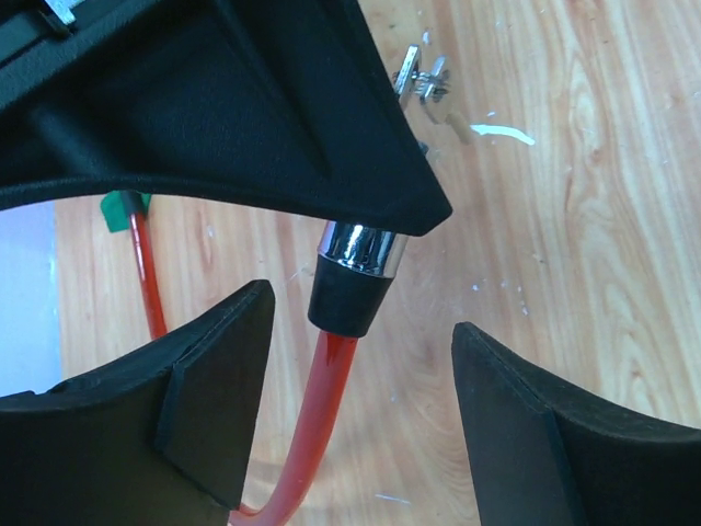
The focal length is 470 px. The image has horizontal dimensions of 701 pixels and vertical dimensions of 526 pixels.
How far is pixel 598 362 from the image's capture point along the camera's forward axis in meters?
0.187

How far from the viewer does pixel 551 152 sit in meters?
0.203

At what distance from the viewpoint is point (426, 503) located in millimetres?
236

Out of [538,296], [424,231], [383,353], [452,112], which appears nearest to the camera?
[424,231]

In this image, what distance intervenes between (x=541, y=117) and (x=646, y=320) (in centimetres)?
9.5

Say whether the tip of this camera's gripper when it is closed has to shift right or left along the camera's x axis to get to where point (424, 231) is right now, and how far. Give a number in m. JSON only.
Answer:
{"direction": "right", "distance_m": 0.018}

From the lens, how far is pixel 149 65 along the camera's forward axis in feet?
0.305

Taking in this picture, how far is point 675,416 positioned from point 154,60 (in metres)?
0.200

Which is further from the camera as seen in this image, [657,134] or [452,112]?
[452,112]

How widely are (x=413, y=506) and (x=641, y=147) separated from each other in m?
0.198

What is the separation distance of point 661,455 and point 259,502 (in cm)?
32.8

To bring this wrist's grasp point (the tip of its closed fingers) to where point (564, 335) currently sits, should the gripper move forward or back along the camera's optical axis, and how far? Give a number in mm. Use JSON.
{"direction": "forward", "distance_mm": 47}

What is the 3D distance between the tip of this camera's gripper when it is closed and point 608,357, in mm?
109

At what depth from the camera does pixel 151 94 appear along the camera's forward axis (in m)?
0.095

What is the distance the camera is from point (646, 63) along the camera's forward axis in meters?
0.181

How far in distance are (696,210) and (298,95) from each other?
15.2 centimetres

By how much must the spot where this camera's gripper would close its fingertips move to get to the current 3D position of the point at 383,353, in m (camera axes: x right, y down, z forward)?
(0.017, 0.029, 0.109)

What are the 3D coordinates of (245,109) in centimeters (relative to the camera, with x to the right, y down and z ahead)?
(-2.2, -3.2, 10.0)

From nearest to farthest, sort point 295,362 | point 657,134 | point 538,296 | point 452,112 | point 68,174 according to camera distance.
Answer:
point 68,174 → point 657,134 → point 538,296 → point 452,112 → point 295,362

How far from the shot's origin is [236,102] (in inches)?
3.89

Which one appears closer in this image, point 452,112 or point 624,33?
point 624,33

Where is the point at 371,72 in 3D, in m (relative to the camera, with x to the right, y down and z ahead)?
(0.005, -0.041, 0.102)

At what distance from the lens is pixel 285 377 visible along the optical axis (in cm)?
31.0

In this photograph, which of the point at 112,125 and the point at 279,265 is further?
the point at 279,265

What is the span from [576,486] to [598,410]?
30 mm

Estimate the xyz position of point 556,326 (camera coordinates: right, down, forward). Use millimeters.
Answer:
(88, 27, 199)

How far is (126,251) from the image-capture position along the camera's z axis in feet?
1.554
